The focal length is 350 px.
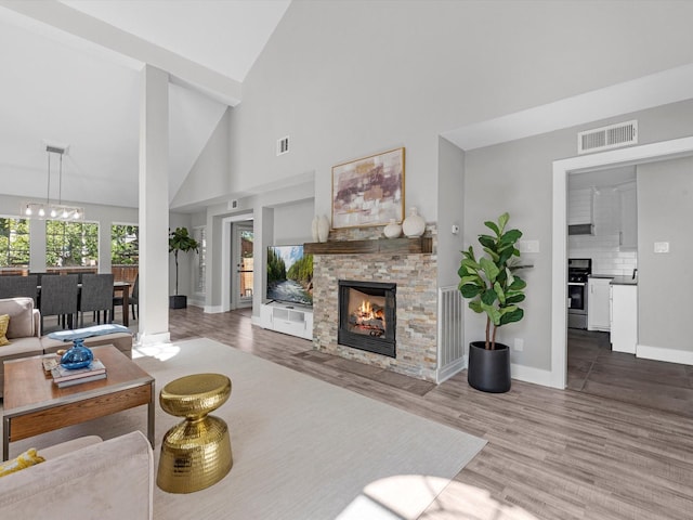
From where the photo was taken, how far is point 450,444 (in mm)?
2285

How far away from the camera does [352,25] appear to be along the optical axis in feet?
13.8

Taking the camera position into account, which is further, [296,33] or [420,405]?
[296,33]

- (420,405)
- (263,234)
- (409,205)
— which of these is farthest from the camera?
(263,234)

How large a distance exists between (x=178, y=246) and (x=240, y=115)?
3.65 m

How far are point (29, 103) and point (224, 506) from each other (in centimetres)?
660

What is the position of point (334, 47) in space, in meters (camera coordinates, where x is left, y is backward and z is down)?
(0.16, -4.43, -2.67)

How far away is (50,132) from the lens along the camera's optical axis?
5.87 meters

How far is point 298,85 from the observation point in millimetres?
4906

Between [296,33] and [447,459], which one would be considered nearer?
[447,459]

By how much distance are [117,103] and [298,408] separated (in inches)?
228

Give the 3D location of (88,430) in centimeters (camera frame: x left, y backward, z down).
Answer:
(180, -246, 119)

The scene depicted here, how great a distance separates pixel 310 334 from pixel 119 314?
488 cm

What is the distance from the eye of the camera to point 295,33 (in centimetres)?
499

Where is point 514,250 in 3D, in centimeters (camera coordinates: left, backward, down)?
(-154, -323, -8)

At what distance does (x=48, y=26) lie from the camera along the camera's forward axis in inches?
164

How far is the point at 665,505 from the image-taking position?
5.74ft

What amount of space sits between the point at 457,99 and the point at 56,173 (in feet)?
24.7

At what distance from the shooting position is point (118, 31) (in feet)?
15.4

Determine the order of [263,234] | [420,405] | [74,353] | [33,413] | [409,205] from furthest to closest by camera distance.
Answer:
1. [263,234]
2. [409,205]
3. [420,405]
4. [74,353]
5. [33,413]

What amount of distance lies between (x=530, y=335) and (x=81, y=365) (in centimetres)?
377

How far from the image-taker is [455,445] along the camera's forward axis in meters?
2.27
